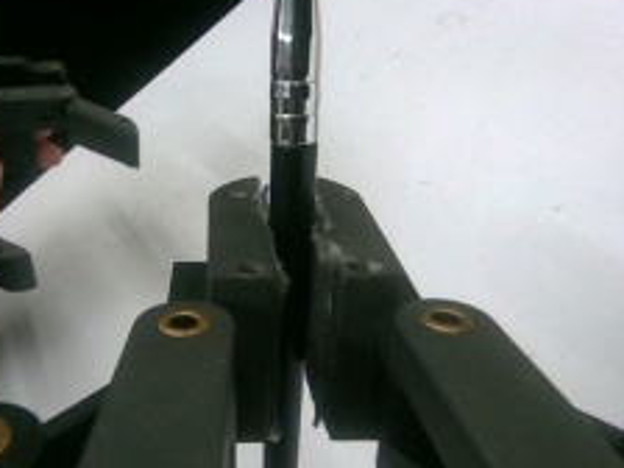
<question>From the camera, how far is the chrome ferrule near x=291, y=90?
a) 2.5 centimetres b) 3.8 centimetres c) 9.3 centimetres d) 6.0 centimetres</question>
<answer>c</answer>
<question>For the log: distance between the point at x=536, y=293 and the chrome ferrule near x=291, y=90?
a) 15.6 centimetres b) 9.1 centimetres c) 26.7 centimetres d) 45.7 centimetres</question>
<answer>a</answer>
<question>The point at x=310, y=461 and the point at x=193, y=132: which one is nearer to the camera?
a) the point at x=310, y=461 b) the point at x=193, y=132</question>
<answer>a</answer>
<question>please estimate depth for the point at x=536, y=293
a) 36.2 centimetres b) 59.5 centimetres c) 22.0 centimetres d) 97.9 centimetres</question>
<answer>c</answer>
